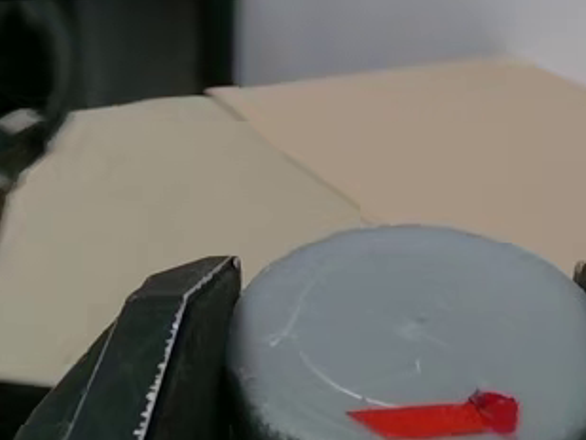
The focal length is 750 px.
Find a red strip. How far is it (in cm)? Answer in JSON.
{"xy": [488, 412], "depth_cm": 7.6}
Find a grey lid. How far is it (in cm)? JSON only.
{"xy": [404, 315], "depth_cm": 9.0}
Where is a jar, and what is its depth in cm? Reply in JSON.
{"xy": [421, 372], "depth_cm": 8.1}
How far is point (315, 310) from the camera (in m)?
0.09
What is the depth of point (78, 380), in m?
0.07
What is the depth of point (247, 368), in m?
0.08
